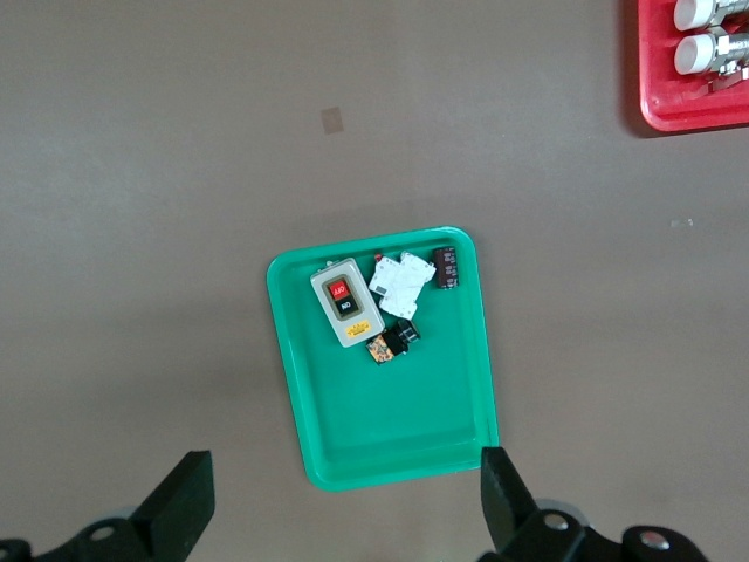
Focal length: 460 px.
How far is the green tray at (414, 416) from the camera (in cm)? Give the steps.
Physical size ~ 32.8 cm
Opposite edges: (367, 239), (406, 478)
Apparent size = sqrt((406 - 367)**2 + (478 - 239)**2) = 242 px
Depth = focal length * physical size / apparent size = 460 * 32.8 / 242 = 62.3 cm
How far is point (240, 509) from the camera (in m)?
0.649
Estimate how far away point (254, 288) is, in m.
0.595
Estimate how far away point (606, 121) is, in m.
0.570
